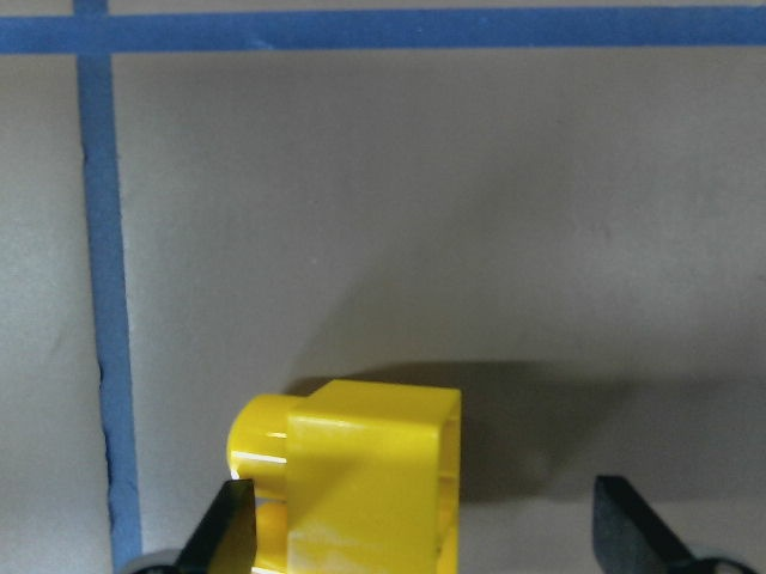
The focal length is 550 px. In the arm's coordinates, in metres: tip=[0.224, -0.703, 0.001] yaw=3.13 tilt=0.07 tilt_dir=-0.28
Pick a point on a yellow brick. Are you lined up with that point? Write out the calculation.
Yellow brick: pixel (359, 480)
Going straight down, the gripper lands at: (429, 488)
Error right in the image: about -0.016 m
Error up in the image: about 0.016 m
Image right, in the arm's axes = (cos(yaw), sin(yaw)) = (cos(3.13), sin(3.13)) = (-1.000, 0.012)
Image up, in the arm's axes = (-sin(yaw), cos(yaw)) = (-0.012, -1.000)
Move = error right * image right + error up * image up = -0.016 * (-1.000, 0.012) + 0.016 * (-0.012, -1.000) = (0.016, -0.016) m
New position = tip + move = (0.224, -0.703) + (0.016, -0.016) = (0.240, -0.719) m
Distance to move = sqrt(0.016^2 + (-0.016)^2) = 0.023 m
Lined up (within 0.02 m)? 0.023 >= 0.02, so no
